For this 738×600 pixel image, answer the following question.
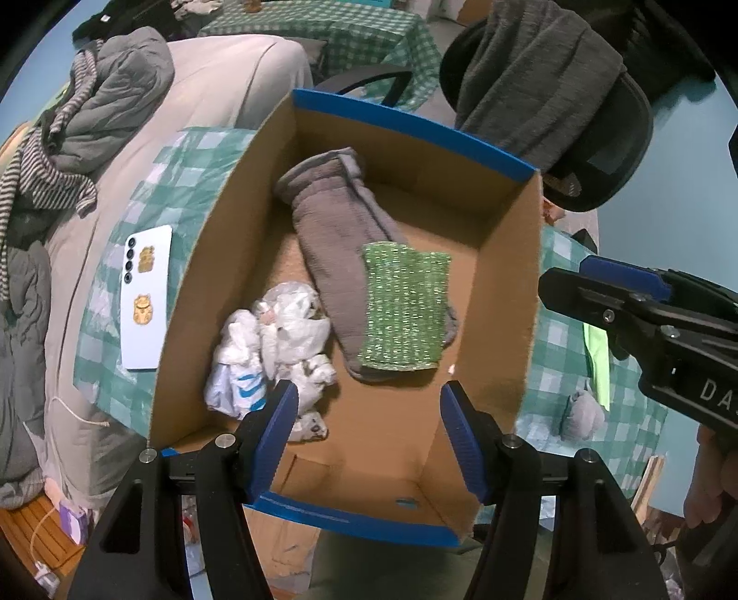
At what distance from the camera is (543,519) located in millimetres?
248

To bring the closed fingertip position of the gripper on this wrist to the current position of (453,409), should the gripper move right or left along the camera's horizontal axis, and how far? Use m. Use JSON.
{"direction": "right", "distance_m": 0.033}

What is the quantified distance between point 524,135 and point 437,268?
1.499 feet

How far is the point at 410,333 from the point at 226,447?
0.587 feet

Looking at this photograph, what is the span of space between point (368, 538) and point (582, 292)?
0.18 m

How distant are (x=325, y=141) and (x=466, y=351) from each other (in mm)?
244

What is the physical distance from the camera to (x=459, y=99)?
18.39 inches

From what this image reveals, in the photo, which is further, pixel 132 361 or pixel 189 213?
pixel 189 213

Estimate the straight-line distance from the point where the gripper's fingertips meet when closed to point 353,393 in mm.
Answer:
134

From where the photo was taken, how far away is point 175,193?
0.27 metres

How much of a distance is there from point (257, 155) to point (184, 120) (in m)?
0.70

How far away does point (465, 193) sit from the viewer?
10.15 inches

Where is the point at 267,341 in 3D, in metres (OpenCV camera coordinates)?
(-0.082, 0.025, 0.221)

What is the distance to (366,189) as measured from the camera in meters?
0.24

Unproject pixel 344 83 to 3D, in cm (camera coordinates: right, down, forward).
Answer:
(-4.2, -41.9, 39.5)

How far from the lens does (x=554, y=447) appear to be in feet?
0.89

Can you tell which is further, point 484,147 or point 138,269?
point 138,269

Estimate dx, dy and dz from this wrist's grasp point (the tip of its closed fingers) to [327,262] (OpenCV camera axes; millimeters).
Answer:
(-32, -74, 94)

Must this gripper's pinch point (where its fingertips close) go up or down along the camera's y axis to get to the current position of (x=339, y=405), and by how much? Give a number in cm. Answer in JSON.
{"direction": "down", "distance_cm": 5.4}

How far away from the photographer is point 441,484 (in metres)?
0.21

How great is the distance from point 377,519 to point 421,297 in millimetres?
178

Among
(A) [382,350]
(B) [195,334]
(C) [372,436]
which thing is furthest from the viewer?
(C) [372,436]

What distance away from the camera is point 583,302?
88 mm

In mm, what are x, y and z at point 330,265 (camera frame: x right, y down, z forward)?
(-30, -37, 225)

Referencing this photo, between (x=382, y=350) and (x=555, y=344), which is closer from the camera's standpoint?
(x=382, y=350)

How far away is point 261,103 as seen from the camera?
2.221ft

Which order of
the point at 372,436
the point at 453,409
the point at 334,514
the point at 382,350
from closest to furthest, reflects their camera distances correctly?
the point at 453,409 < the point at 334,514 < the point at 382,350 < the point at 372,436
